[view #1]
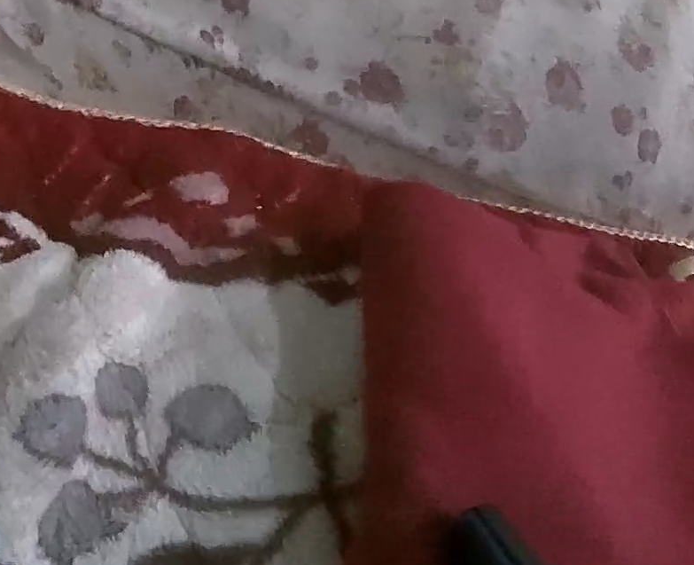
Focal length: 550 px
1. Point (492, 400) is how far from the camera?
138 mm.
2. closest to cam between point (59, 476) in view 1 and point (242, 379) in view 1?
Point (59, 476) in view 1.
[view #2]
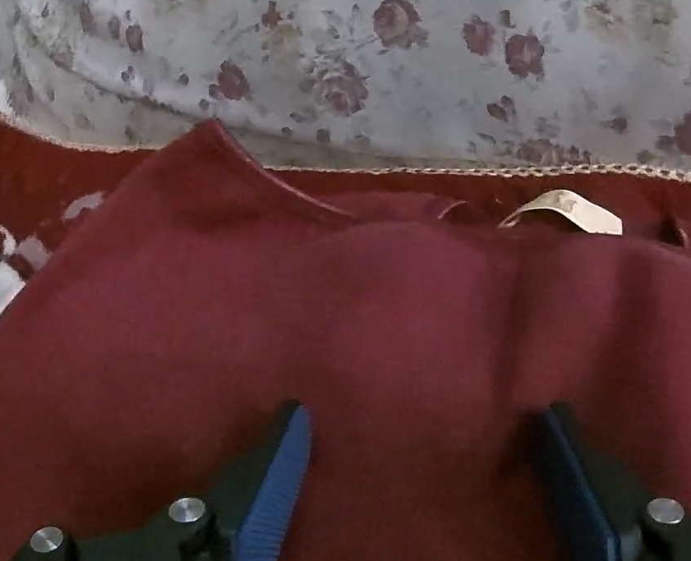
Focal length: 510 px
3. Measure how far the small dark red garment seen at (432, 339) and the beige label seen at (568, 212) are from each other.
78 mm.
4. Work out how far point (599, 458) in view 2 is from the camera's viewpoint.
84 mm.
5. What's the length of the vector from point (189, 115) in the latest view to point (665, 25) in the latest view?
286 mm.
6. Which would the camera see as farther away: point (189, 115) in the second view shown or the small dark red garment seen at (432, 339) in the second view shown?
Point (189, 115) in the second view shown.
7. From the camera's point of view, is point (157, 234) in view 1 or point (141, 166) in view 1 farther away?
Point (141, 166) in view 1.
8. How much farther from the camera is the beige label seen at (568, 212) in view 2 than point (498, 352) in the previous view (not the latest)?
25 mm.
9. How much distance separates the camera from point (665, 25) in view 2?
175 mm.
